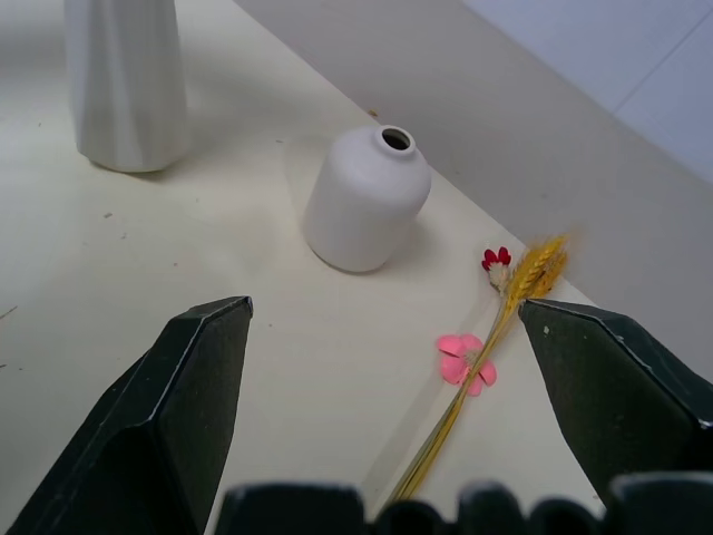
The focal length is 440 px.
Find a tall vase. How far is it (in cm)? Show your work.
Location: (127, 91)
Endpoints: (71, 89), (183, 79)
Span in the image = √((183 − 71)² + (89 − 79)²) = 112 px
True span ≈ 6.3 cm
Depth = focal length × true span ÷ span in the image = 440 × 6.3 ÷ 112 = 24.8 cm
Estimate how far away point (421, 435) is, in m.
0.269
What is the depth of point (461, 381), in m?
0.301
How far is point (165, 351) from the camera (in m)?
0.068
